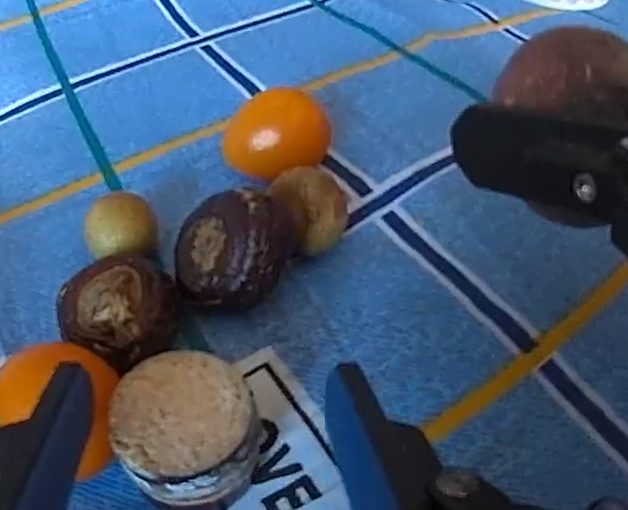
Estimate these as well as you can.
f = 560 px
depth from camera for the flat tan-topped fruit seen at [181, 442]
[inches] roughly 4.3 in
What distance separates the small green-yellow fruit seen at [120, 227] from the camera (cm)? roughly 17.2 cm
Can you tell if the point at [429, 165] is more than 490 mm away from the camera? no
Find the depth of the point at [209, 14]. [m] roughly 0.303 m
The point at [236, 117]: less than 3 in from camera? no
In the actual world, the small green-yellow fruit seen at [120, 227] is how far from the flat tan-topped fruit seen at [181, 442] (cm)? roughly 8.7 cm
